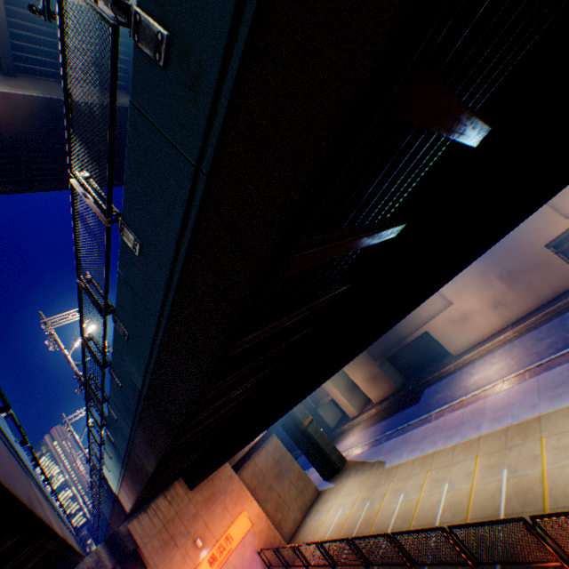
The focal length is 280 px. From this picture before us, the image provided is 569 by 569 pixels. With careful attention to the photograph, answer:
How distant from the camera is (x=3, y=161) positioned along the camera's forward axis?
13352 millimetres

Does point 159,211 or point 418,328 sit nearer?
point 159,211

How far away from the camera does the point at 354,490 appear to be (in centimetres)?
1995

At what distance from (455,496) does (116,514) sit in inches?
841

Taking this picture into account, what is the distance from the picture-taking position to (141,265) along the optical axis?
436cm

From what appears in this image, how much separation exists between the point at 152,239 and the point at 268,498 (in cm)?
2597

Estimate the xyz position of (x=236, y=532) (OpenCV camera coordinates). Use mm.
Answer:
(-3046, 15856, 18219)

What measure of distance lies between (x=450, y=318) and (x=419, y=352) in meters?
6.60

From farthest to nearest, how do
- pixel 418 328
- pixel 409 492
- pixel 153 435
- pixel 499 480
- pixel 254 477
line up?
pixel 418 328, pixel 254 477, pixel 409 492, pixel 499 480, pixel 153 435

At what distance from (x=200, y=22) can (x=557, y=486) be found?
1485cm

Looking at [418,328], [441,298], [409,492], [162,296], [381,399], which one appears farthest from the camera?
[381,399]

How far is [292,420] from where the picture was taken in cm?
2648

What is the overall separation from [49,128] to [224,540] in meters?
24.2

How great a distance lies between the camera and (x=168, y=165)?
3137 millimetres

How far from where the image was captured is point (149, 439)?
756 centimetres

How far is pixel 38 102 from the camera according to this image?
11.4 metres

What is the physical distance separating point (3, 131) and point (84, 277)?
420 inches

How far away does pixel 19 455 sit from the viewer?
4.70 m

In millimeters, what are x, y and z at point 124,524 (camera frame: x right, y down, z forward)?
(-9378, 14001, 16625)

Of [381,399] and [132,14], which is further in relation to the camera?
[381,399]

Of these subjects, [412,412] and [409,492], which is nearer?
[409,492]

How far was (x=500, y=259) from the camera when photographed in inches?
868

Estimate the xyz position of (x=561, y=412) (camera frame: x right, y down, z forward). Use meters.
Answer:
(11.38, 5.24, 11.69)
